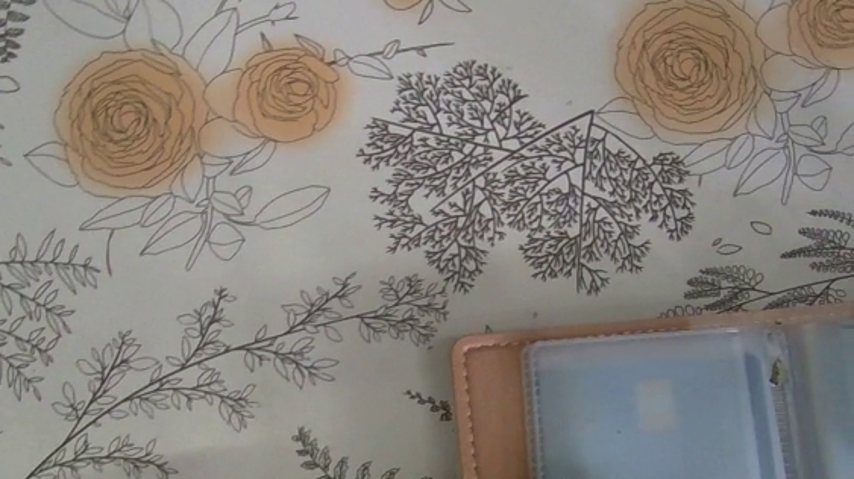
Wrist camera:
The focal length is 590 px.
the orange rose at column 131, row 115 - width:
40 millimeters
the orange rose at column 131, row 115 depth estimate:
154 millimeters
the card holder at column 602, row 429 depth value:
136 millimeters
